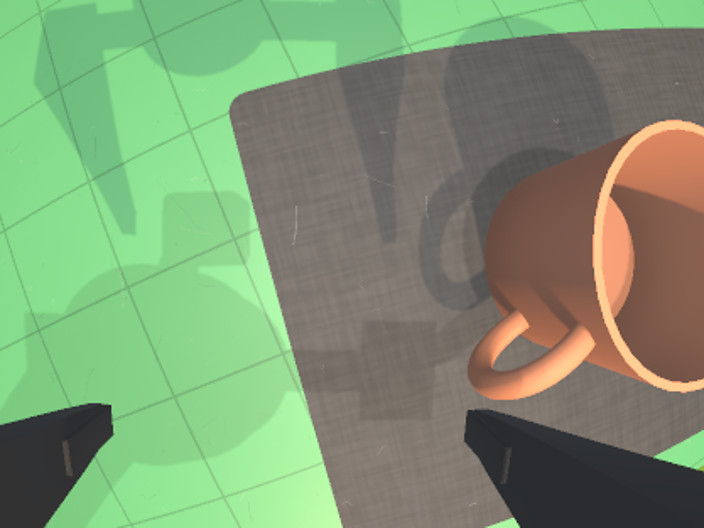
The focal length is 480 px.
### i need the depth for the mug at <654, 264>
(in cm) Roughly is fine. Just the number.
20

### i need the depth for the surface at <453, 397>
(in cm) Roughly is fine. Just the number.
22

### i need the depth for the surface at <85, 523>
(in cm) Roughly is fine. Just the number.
20

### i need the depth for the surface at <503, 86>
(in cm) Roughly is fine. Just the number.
22

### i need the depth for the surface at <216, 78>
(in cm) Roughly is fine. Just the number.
21

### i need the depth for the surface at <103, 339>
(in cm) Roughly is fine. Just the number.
21

